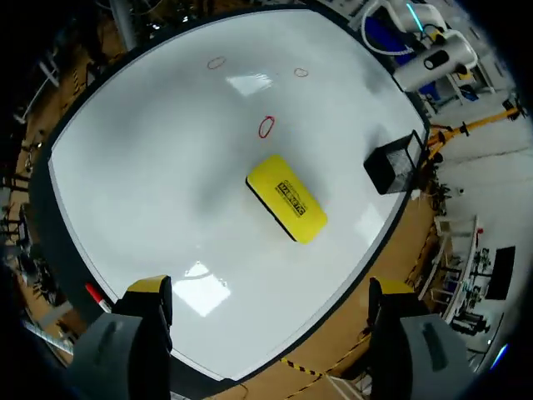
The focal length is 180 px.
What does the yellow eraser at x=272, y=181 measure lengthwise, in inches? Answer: ~4.3 in
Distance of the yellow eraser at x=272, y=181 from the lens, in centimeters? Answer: ~20.1 cm
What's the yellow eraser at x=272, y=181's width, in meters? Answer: ~0.051 m
